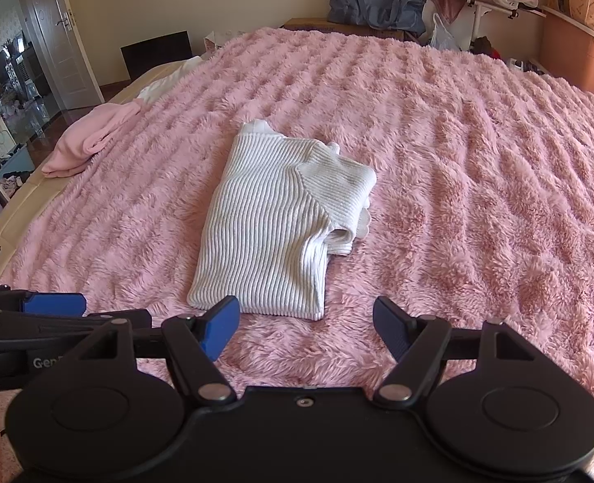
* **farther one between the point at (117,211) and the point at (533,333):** point at (117,211)
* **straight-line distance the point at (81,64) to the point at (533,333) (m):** 3.108
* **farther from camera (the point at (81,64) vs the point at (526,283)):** point at (81,64)
